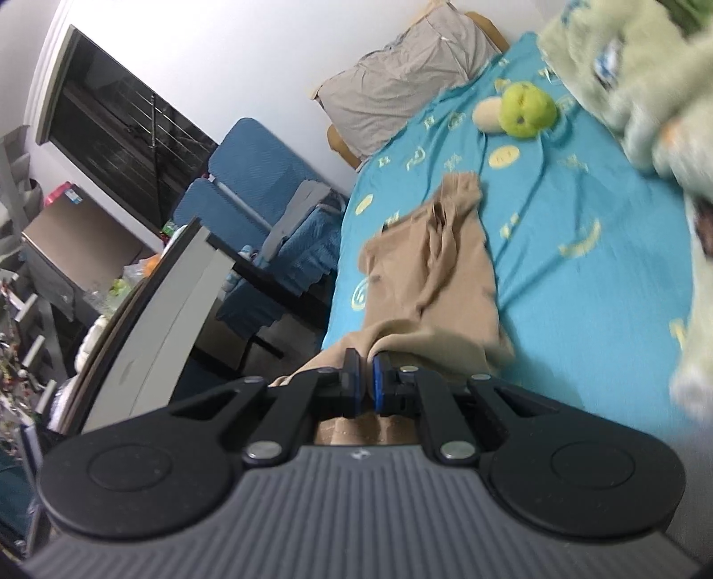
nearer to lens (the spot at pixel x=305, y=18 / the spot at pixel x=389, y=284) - the spot at pixel x=389, y=284
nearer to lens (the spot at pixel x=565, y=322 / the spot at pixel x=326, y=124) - the spot at pixel x=565, y=322
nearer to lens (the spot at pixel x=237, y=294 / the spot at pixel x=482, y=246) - the spot at pixel x=482, y=246
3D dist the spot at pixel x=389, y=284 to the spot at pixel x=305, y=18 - 121.4 centimetres
